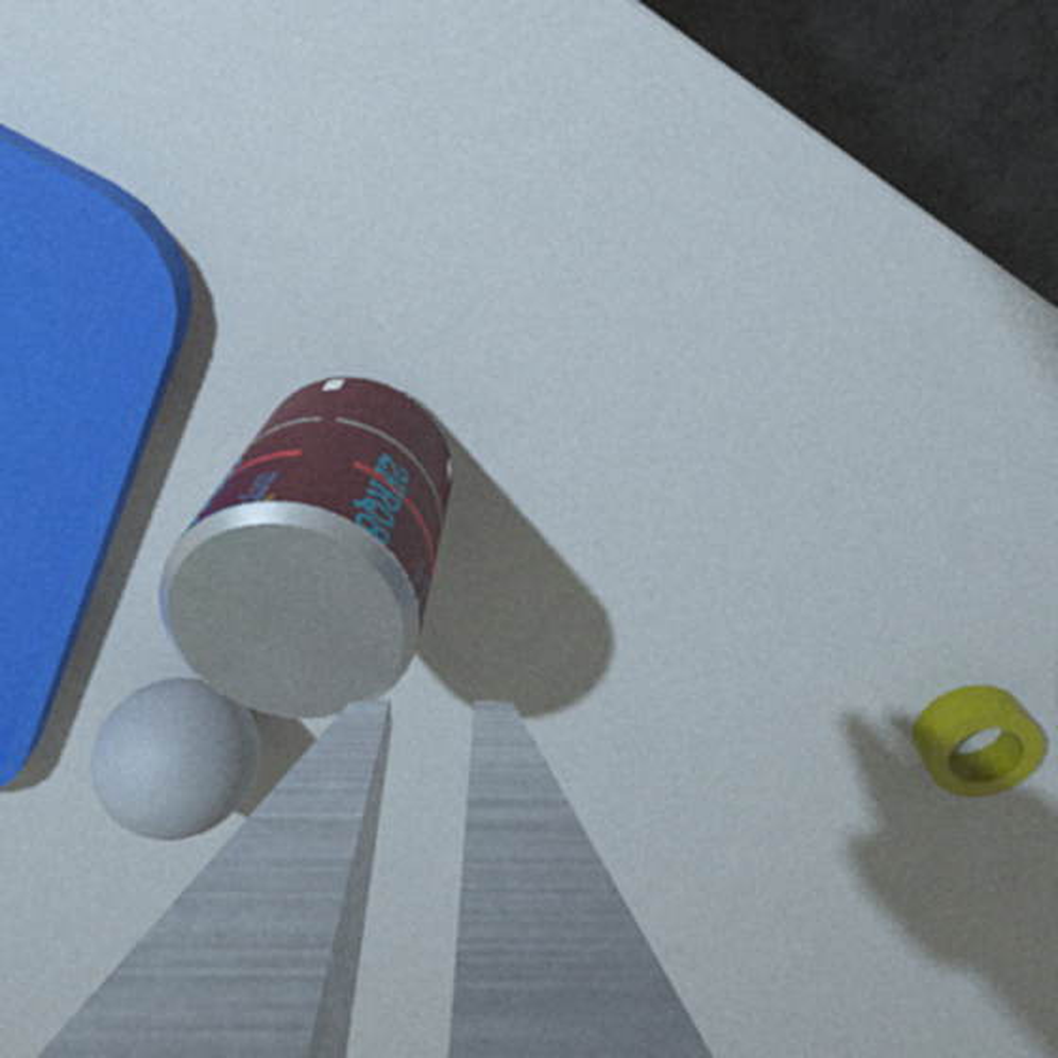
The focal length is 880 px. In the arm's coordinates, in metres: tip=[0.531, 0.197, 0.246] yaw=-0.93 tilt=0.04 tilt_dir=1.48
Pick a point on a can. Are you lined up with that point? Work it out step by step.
Can: pixel (314, 552)
Where the gripper would land: (502, 300)
Offset right in the image ≈ -0.045 m
Offset up in the image ≈ -0.041 m
Image right, in the arm's axes = (cos(yaw), sin(yaw)) = (cos(-0.93), sin(-0.93)) = (0.598, -0.802)
Image up, in the arm's axes = (-sin(yaw), cos(yaw)) = (0.802, 0.598)
Move = offset right × image right + offset up × image up = -0.045 × (0.598, -0.802) + (-0.041) × (0.802, 0.598) = (-0.060, 0.012) m
Target = tip + move = (0.531, 0.197) + (-0.060, 0.012) = (0.471, 0.209) m
Length of the move = √((-0.060)² + 0.012²) = 0.061 m
Lined up (within 0.02 m)? 0.061 ≥ 0.02, so no
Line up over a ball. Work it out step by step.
Ball: pixel (174, 760)
Where the gripper would land: (502, 300)
Offset right in the image ≈ -0.124 m
Offset up in the image ≈ -0.168 m
Image right, in the arm's axes = (cos(yaw), sin(yaw)) = (cos(-0.93), sin(-0.93)) = (0.598, -0.802)
Image up, in the arm's axes = (-sin(yaw), cos(yaw)) = (0.802, 0.598)
Move = offset right × image right + offset up × image up = -0.124 × (0.598, -0.802) + (-0.168) × (0.802, 0.598) = (-0.209, -0.001) m
Target = tip + move = (0.531, 0.197) + (-0.209, -0.001) = (0.322, 0.196) m
Length of the move = √((-0.209)² + (-0.001)²) = 0.209 m
Lined up before the move (within 0.02 m)? 0.209 ≥ 0.02, so no
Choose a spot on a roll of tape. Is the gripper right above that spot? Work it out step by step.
Roll of tape: pixel (989, 760)
Where the gripper would land: (502, 300)
Offset right in the image ≈ 0.224 m
Offset up in the image ≈ -0.202 m
Image right, in the arm's axes = (cos(yaw), sin(yaw)) = (cos(-0.93), sin(-0.93)) = (0.598, -0.802)
Image up, in the arm's axes = (-sin(yaw), cos(yaw)) = (0.802, 0.598)
Move = offset right × image right + offset up × image up = 0.224 × (0.598, -0.802) + (-0.202) × (0.802, 0.598) = (-0.028, -0.300) m
Target = tip + move = (0.531, 0.197) + (-0.028, -0.300) = (0.503, -0.103) m
Length of the move = √((-0.028)² + (-0.300)²) = 0.301 m
Lined up (within 0.02 m)? 0.301 ≥ 0.02, so no
